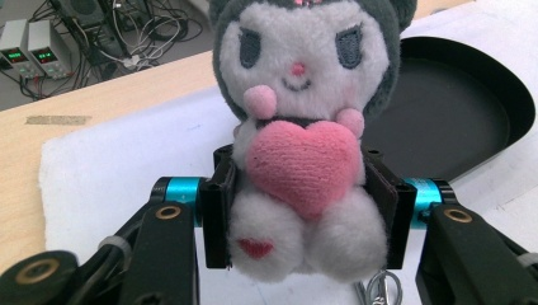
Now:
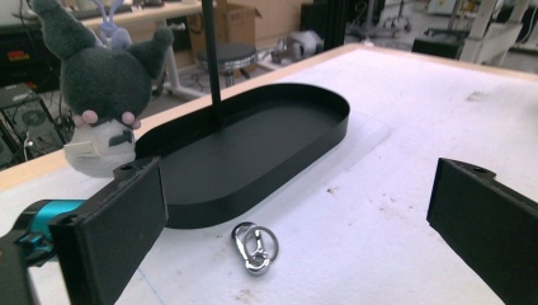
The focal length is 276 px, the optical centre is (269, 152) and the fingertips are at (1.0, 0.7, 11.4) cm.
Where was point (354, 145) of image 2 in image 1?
[517, 167]
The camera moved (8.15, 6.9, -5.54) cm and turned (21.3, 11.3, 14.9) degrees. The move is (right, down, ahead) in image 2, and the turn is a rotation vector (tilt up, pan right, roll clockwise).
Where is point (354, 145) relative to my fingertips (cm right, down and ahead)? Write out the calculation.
In image 1: (517, 167)
Lens distortion: small
Without the rotation = (517, 167) rotated by (-21.3, -11.3, -14.9) degrees = (450, 211)
Shift in x = 450 - 354 = 96 px
Pixels from centre = 450 - 269 = 181 px
Depth = (focal length * move right - pixels from centre * move ahead) / shift = (276 * 8.15 - 181 * (-5.54)) / 96 = (2249.4 - (-1002.74)) / 96 = 3252.14 / 96 = 33.9 cm
Right of the camera = (x - centre x) * depth / focal length = (354 - 269) * 33.9 / 276 = 10.4 cm
Down from the camera = (y - centre y) * depth / focal length = (145 - 152) * 33.9 / 276 = -0.9 cm
Offset = (right, down, depth) - fingertips = (10.4, -0.9, 33.9) - (1.0, 0.7, 11.4) = (9.4, -1.6, 22.5) cm
Would closing now pinch that exact spot? no
